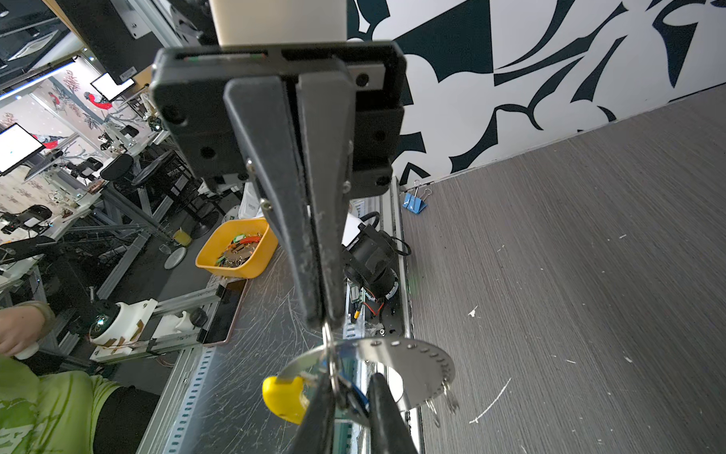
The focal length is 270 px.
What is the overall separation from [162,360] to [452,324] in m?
0.744

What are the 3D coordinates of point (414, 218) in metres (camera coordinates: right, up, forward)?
(0.115, 0.016, 0.614)

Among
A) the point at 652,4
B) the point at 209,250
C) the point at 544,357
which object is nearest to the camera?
the point at 544,357

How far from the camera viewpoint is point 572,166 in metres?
0.534

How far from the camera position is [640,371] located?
32.4 centimetres

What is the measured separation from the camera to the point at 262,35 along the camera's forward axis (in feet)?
0.351

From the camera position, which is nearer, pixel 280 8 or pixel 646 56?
pixel 280 8

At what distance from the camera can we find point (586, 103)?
0.602m

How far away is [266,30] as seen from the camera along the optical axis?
0.348 feet

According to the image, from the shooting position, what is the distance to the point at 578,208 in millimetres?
477

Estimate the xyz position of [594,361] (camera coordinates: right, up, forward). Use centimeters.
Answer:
(28.9, -15.8, 34.4)

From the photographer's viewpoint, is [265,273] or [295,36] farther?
[265,273]

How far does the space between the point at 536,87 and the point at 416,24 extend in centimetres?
28.7

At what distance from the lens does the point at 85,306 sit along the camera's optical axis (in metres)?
0.663

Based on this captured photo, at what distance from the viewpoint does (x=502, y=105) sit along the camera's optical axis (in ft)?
2.002

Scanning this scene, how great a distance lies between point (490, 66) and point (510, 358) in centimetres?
50.9

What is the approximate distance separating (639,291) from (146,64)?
96.6cm

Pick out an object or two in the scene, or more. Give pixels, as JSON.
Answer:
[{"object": "blue key", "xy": [358, 398]}, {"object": "yellow sleeve", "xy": [284, 398]}]
